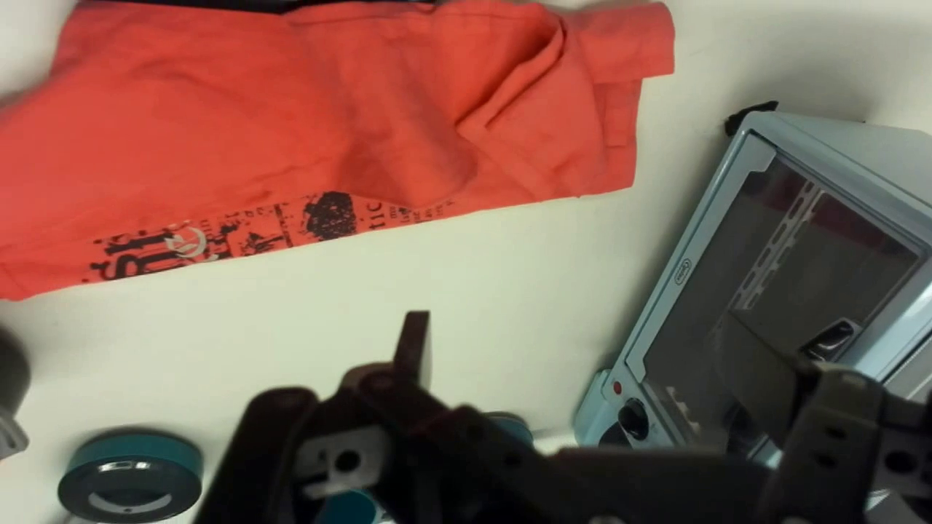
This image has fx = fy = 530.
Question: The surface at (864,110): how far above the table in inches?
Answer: The surface at (864,110) is 0.0 in above the table.

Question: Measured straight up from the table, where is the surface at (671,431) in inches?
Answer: Measured up from the table, the surface at (671,431) is at 4.8 in.

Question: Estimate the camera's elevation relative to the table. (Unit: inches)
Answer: The camera is 13.4 in above the table.

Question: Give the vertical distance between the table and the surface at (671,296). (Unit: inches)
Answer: Relative to the table, the height of the surface at (671,296) is 1.9 in.

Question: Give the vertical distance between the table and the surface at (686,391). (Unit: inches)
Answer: Relative to the table, the height of the surface at (686,391) is 4.2 in.

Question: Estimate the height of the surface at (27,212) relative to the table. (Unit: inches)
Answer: Measured up from the table, the surface at (27,212) is at 0.6 in.

